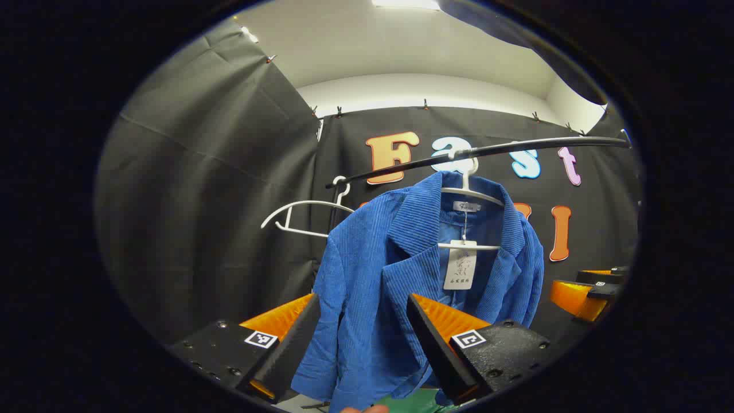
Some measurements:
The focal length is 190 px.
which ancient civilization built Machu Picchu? The Inca
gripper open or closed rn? Open
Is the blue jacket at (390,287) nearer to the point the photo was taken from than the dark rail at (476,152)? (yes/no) Yes
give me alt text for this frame A blue corduroy jacket hangs from a dark rail in front of black cloth with colorful letters, seen between gripper fingers.
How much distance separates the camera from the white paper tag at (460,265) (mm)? I'd say 240 millimeters.
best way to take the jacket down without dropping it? Lift the hanger's hook off the rail
